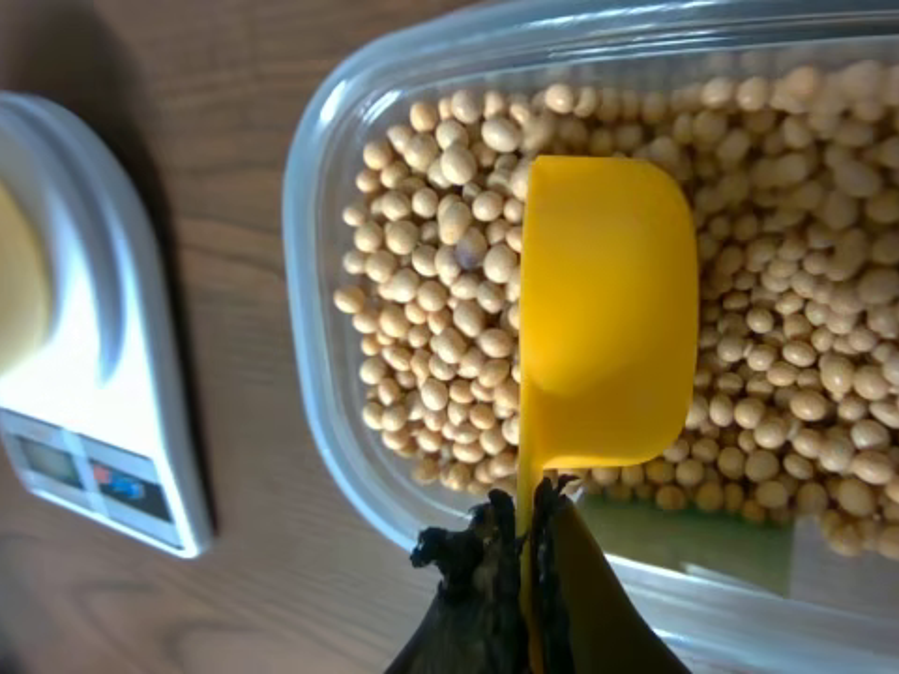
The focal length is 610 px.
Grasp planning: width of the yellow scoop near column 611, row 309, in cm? 3.1 centimetres
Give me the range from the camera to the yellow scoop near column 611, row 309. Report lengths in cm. 10.1 centimetres
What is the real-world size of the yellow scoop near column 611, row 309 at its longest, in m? 0.053 metres
